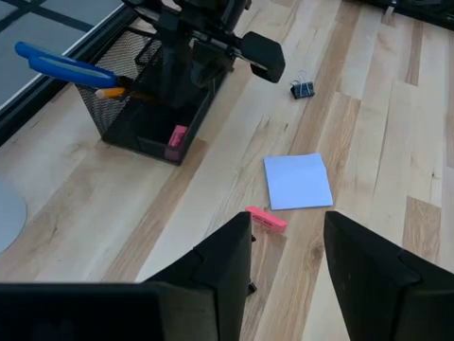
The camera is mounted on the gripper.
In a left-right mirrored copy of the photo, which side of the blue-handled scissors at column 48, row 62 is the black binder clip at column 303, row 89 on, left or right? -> Left
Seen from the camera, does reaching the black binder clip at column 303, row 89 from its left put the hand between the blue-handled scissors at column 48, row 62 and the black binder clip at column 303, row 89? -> Yes
